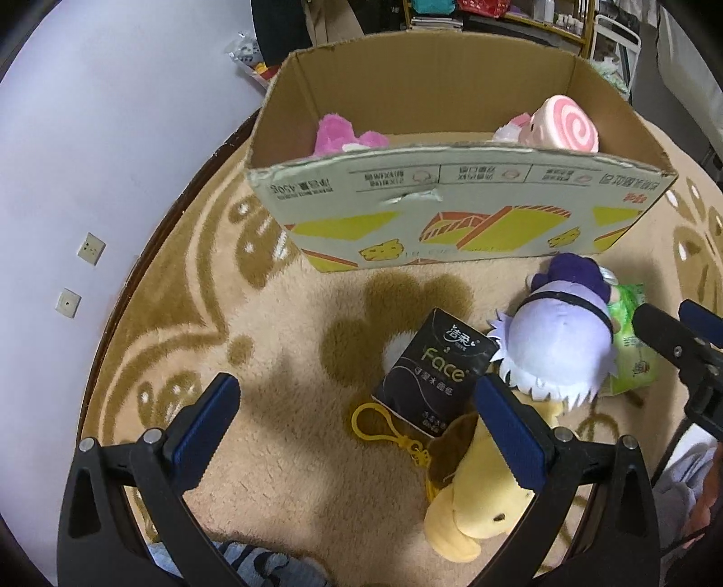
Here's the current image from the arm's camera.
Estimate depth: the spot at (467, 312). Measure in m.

0.174

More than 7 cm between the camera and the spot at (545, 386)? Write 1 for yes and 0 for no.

1

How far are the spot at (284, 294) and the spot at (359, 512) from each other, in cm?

16.0

